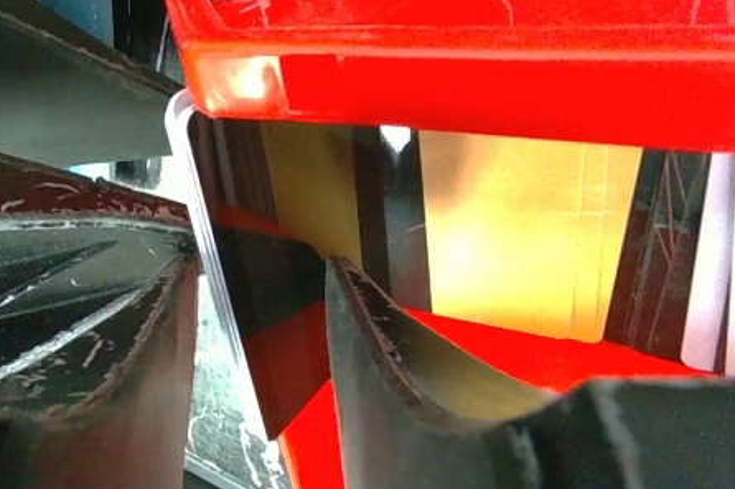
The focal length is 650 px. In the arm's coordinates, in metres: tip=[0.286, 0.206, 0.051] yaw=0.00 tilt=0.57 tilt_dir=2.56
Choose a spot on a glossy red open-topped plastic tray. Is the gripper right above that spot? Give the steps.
Glossy red open-topped plastic tray: at (658, 48)
Going straight down, the gripper lands at: (323, 200)
Error right in the picture ≈ 0.061 m
Error up in the picture ≈ 0.076 m
Picture right, in the arm's axes = (cos(yaw), sin(yaw)) = (cos(0.00), sin(0.00)) = (1.000, 0.000)
Picture up, in the arm's axes = (-sin(yaw), cos(yaw)) = (0.000, 1.000)
Move = error right * picture right + error up * picture up = 0.061 * (1.000, 0.000) + 0.076 * (0.000, 1.000) = (0.061, 0.076) m
Goal = tip + move = (0.286, 0.206) + (0.061, 0.076) = (0.347, 0.282) m
Distance to move = sqrt(0.061^2 + 0.076^2) = 0.097 m
Lined up (within 0.02 m)? 0.097 >= 0.02, so no
